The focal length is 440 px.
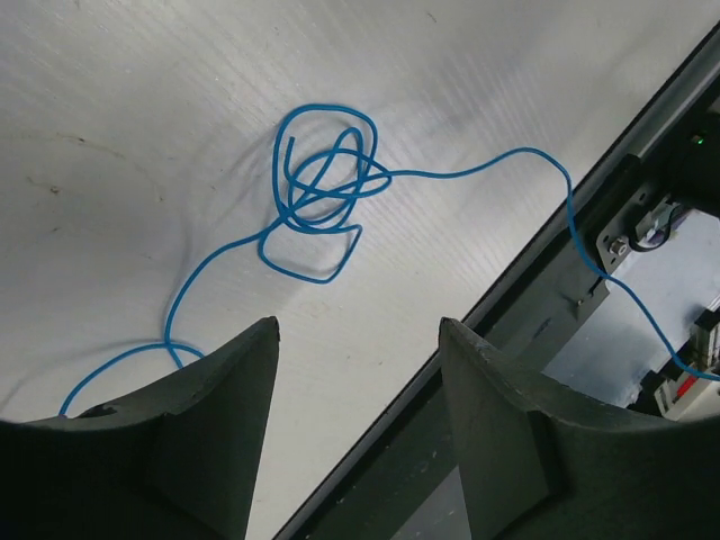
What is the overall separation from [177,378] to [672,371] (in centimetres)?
84.7

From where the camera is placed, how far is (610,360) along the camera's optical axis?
1.754 feet

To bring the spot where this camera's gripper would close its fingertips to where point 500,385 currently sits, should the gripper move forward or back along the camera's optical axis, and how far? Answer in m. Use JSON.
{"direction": "back", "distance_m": 0.061}

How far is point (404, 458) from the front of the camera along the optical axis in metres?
0.35

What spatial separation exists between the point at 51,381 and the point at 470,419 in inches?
5.80

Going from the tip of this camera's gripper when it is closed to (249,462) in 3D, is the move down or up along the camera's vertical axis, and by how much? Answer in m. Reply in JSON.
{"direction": "down", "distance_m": 0.030}

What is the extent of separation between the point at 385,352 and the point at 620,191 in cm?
20.7

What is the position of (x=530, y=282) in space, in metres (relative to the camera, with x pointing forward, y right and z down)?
(0.317, 0.121, 0.004)

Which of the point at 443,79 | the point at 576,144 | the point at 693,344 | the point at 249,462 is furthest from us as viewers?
the point at 693,344

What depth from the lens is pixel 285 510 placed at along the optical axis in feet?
0.98

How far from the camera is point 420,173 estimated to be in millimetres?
203

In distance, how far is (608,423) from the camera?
0.208ft

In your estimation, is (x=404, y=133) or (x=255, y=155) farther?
(x=404, y=133)

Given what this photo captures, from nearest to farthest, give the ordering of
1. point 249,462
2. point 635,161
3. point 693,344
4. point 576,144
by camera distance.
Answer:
point 249,462, point 576,144, point 635,161, point 693,344

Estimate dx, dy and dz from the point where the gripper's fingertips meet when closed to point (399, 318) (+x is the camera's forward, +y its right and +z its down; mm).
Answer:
(105, 23, 7)

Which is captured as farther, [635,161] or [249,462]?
[635,161]

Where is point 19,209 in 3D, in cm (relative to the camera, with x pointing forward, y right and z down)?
(12.5, -9.8, -1.9)

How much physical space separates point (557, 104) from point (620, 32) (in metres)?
0.05

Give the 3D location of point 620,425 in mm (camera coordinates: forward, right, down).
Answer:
(61, 36, 21)

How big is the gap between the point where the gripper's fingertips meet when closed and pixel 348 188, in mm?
65

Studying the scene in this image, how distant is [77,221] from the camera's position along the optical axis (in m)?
0.14

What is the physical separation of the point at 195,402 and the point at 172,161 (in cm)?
9.2

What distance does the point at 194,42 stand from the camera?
0.13 metres

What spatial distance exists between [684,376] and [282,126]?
34.55 inches

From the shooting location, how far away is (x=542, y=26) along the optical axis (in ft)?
0.65

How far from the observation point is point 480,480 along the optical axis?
0.10 meters

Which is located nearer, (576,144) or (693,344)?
(576,144)
